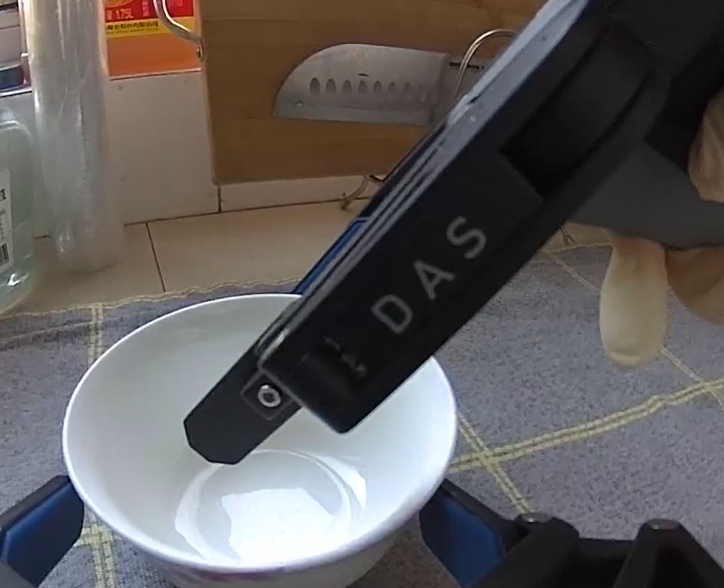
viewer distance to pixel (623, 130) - 3.2 inches
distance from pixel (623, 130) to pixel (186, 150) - 13.6 inches
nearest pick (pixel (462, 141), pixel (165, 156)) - pixel (462, 141)
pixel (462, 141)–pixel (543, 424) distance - 7.2 inches
